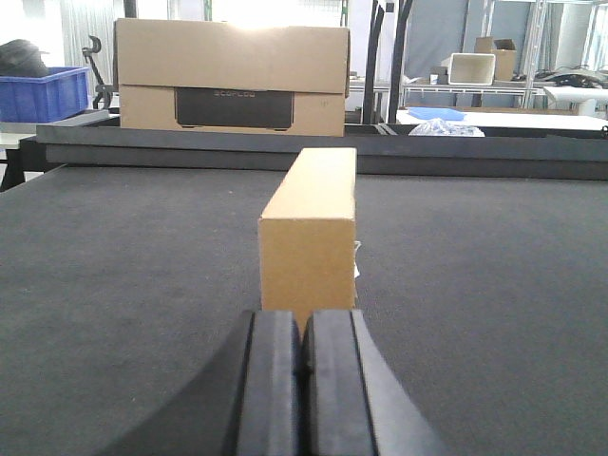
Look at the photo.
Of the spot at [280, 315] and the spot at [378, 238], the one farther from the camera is the spot at [378, 238].
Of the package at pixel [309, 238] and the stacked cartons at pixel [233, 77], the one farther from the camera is the stacked cartons.
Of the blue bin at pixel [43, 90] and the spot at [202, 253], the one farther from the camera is the blue bin at pixel [43, 90].
